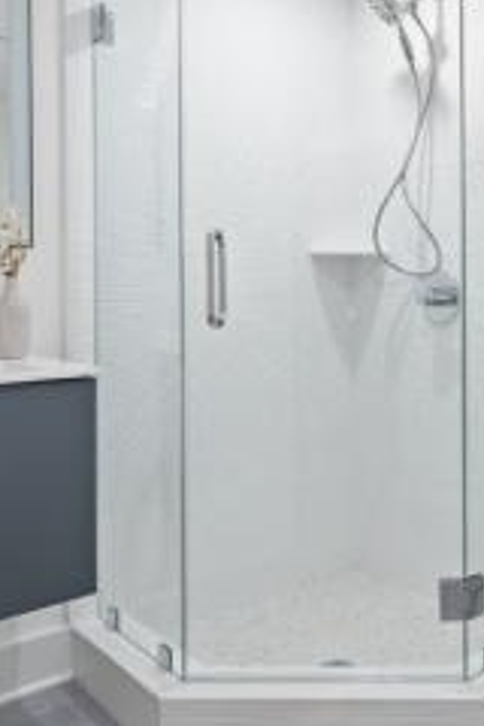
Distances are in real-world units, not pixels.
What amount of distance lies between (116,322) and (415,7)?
1.31 metres

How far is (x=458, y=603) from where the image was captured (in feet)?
7.01

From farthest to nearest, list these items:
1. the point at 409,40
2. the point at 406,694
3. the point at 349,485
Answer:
the point at 349,485
the point at 409,40
the point at 406,694

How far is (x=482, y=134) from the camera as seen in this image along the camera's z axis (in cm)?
224

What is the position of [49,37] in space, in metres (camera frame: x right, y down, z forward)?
(-0.55, -0.97, 2.52)

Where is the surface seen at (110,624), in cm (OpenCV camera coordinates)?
(-36, 75, 253)

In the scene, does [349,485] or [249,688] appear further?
[349,485]

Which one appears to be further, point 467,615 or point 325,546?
point 325,546

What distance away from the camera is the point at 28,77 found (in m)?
2.47

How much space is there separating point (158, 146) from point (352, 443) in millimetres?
1181

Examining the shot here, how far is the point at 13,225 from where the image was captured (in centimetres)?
241

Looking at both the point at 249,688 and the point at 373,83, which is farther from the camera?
the point at 373,83

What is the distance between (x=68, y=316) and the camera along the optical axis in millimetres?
2601

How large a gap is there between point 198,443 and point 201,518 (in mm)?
238

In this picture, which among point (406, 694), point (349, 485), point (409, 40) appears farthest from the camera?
point (349, 485)

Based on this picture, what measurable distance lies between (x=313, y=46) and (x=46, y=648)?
2068mm

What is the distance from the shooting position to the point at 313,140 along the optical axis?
271 centimetres

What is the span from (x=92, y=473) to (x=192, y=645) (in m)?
0.58

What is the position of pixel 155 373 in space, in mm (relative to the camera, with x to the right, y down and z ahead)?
(-230, 25, 2437)

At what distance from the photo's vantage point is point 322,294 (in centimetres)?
280

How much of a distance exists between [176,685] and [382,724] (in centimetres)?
52

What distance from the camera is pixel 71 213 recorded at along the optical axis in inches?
102

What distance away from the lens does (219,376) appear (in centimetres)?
267
